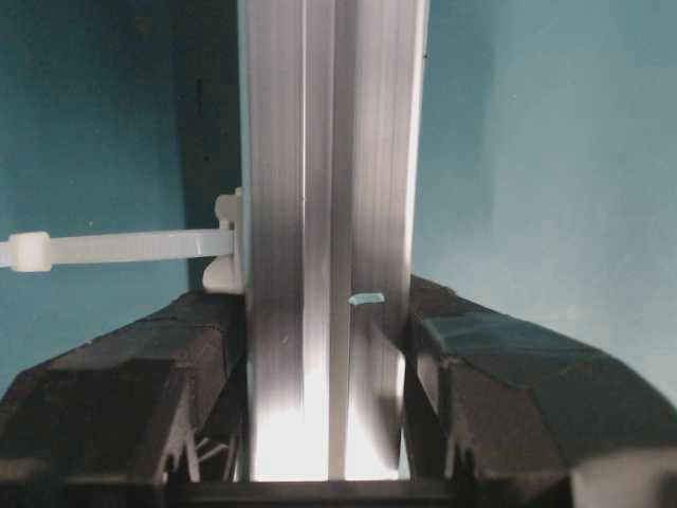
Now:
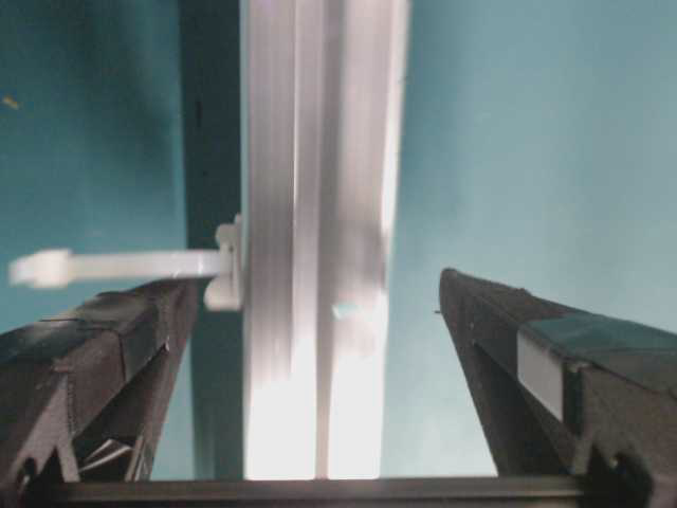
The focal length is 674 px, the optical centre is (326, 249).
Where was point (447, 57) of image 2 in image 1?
[494, 25]
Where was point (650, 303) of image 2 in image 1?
out of view
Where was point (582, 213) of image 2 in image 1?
[639, 206]
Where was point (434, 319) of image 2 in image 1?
hidden
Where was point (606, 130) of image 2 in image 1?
[674, 112]
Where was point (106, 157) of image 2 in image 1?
[95, 139]
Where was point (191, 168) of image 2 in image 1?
[193, 153]
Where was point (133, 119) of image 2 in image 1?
[125, 96]
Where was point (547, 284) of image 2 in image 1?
[594, 283]
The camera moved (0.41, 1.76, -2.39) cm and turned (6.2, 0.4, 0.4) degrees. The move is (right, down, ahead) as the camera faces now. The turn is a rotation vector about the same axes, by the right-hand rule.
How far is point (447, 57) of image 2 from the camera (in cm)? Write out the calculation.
Same point in image 1: (494, 25)
Lens distortion: small
Without the rotation = (494, 25) rotated by (-6.2, -0.4, -0.4) degrees = (483, 103)
Disparity in y = 103 - 57 = 46 px
Pixels from centre = 103 - 249 = -146 px
Depth = (focal length · move down - pixels from centre · move ahead) / disparity = (674 · 1.76 - (-146) · (-2.39)) / 46 = (1186.24 - 348.94) / 46 = 837.3 / 46 = 18.2 cm
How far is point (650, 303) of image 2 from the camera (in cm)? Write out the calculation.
Same point in image 1: out of view, so can't triangulate
Depth ≈ 20.6 cm
